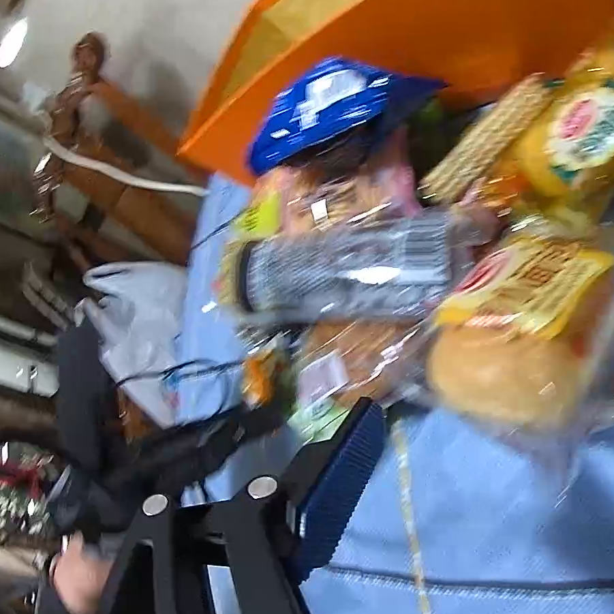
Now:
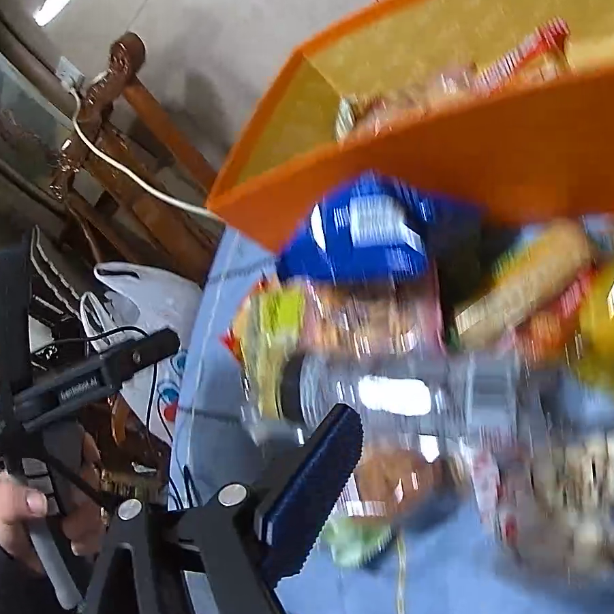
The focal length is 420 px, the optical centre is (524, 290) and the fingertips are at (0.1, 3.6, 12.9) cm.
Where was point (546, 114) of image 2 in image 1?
out of view
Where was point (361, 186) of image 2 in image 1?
[318, 70]
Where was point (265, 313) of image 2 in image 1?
[244, 229]
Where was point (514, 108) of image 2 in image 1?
out of view
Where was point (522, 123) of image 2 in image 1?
out of view
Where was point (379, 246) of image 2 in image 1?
[340, 108]
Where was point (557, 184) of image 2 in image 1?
[508, 50]
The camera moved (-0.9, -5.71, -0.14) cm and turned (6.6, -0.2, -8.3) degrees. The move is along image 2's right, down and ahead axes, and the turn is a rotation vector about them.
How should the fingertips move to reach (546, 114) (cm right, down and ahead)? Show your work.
Same point in image 1: out of view, so can't triangulate
Depth by eye ≈ 18.5 cm
Right of the camera ≈ 1.1 cm
Down from the camera ≈ -8.2 cm
From the fingertips = (right, down, depth) - fingertips = (1.1, -8.2, 18.5) - (0.1, 3.6, 12.9) = (1.0, -11.8, 5.6) cm
Would closing now pinch that exact spot? no
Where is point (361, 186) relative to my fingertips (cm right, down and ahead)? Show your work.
Same point in image 1: (318, 70)
Lens distortion: too large to triangulate
Depth by eye ≈ 19.0 cm
Right of the camera ≈ -8.0 cm
Down from the camera ≈ -5.1 cm
From the fingertips = (right, down, depth) - fingertips = (-8.0, -5.1, 19.0) - (0.1, 3.6, 12.9) = (-8.1, -8.7, 6.1) cm
Would closing now pinch that exact spot? no
